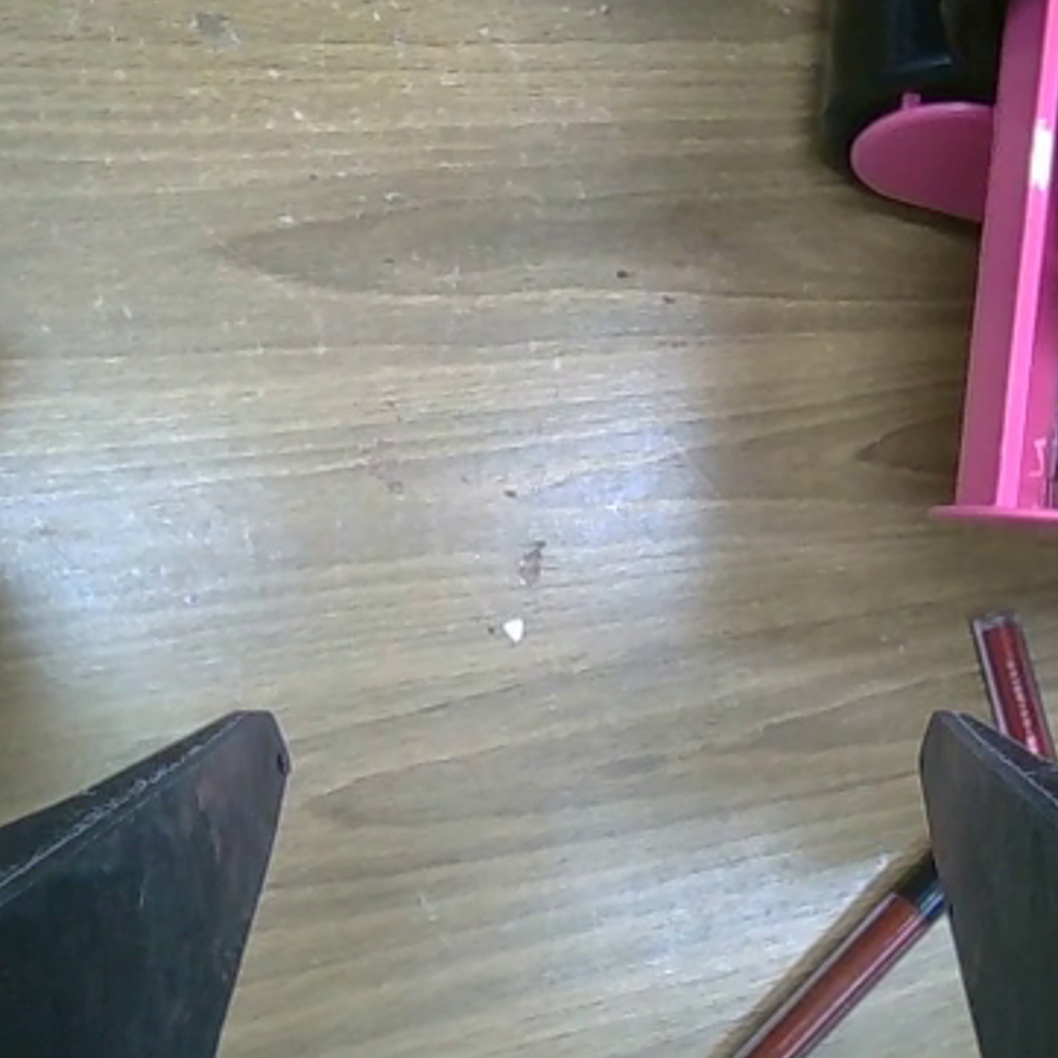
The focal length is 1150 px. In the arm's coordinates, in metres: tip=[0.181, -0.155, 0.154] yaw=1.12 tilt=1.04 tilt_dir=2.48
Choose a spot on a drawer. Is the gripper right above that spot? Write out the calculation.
Drawer: at (1012, 483)
Going straight down, the gripper lands at: (429, 749)
Gap right in the image ≈ 0.105 m
Gap up in the image ≈ 0.054 m
Image right, in the arm's axes = (cos(yaw), sin(yaw)) = (cos(1.12), sin(1.12)) = (0.436, 0.900)
Image up, in the arm's axes = (-sin(yaw), cos(yaw)) = (-0.900, 0.436)
Move = gap right × image right + gap up × image up = 0.105 × (0.436, 0.900) + 0.054 × (-0.900, 0.436) = (-0.003, 0.118) m
New position = tip + move = (0.181, -0.155) + (-0.003, 0.118) = (0.178, -0.037) m
Distance to move = √((-0.003)² + 0.118²) = 0.118 m
Lined up (within 0.02 m)? 0.118 ≥ 0.02, so no
